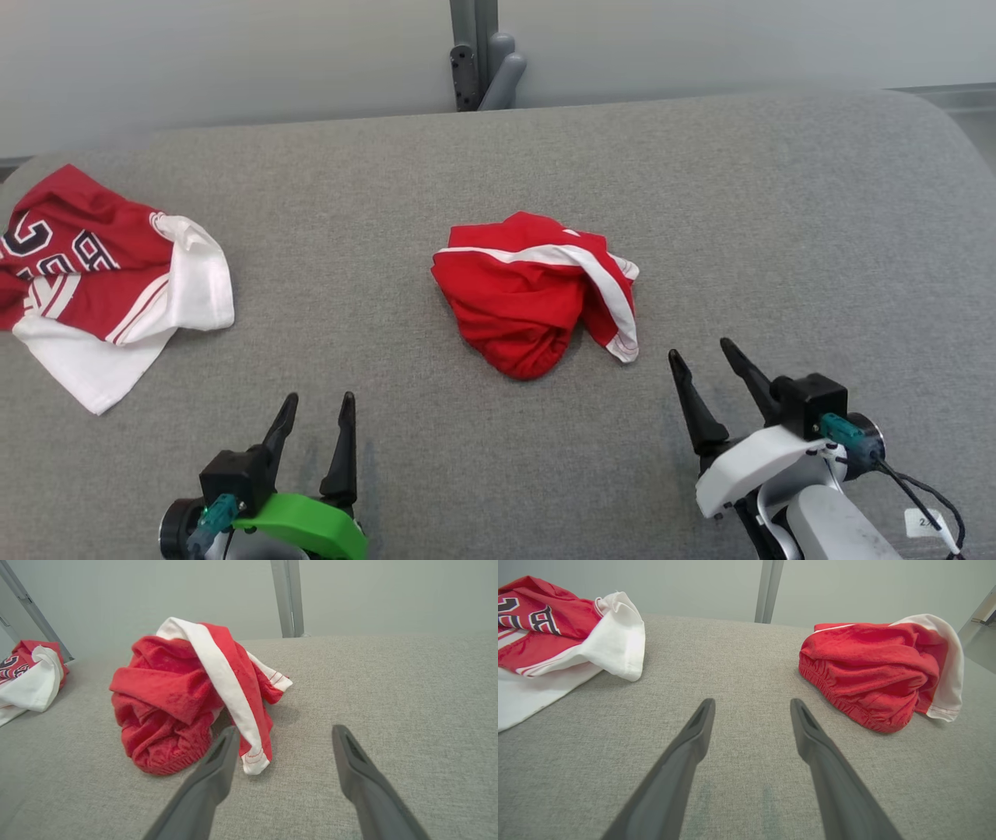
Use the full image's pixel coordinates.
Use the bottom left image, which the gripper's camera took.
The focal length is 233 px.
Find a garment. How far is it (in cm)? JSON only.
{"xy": [164, 700], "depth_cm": 17.2}
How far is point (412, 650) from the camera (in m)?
0.307
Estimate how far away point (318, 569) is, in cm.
61.2
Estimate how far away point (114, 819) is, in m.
0.184
